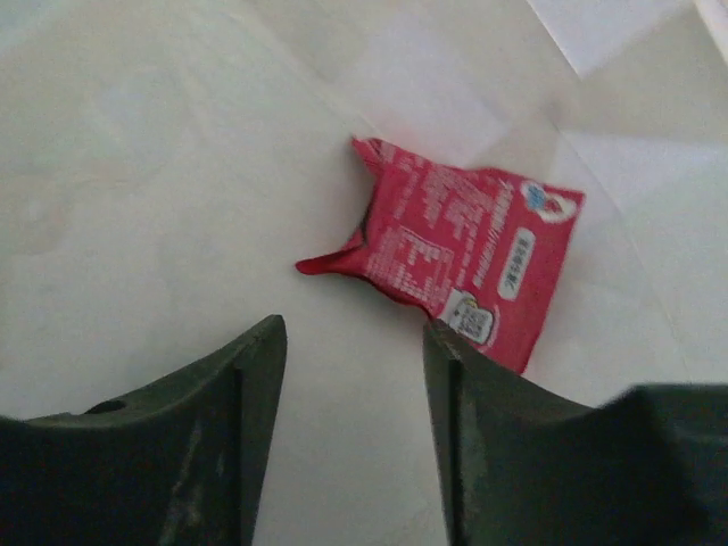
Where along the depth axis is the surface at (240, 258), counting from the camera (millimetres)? 157
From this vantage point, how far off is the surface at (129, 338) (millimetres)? 130
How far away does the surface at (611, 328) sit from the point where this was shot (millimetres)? 259
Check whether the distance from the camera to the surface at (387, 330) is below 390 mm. yes
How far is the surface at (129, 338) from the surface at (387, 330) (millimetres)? 91
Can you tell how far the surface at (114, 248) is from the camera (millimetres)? 137
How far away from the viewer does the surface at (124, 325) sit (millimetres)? 131
